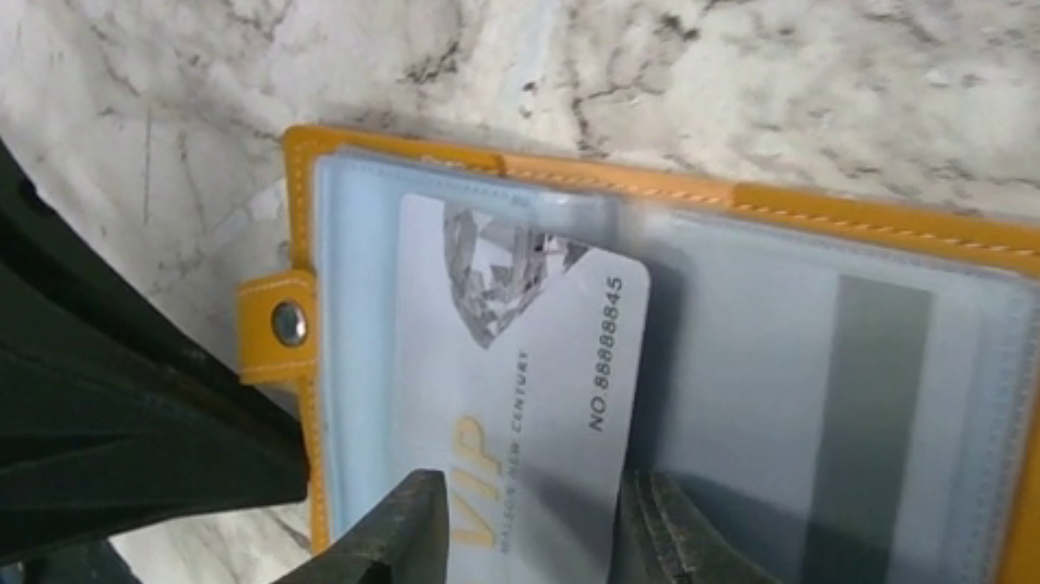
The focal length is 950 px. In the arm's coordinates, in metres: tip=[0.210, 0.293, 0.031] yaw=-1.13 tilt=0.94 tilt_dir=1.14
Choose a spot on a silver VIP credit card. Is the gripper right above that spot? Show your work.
Silver VIP credit card: at (533, 391)
Going straight down, the gripper lands at: (573, 475)
Error right in the picture ≈ -0.008 m
Error up in the picture ≈ 0.013 m
Picture right, in the arm's axes = (cos(yaw), sin(yaw)) = (cos(-1.13), sin(-1.13)) = (0.427, -0.904)
Picture up, in the arm's axes = (-sin(yaw), cos(yaw)) = (0.904, 0.427)
Move = error right · picture right + error up · picture up = -0.008 · (0.427, -0.904) + 0.013 · (0.904, 0.427) = (0.008, 0.013) m
Goal = tip + move = (0.210, 0.293) + (0.008, 0.013) = (0.218, 0.306) m
Length of the move = √(0.008² + 0.013²) = 0.015 m
Lined up (within 0.02 m)? 0.015 < 0.02, so yes
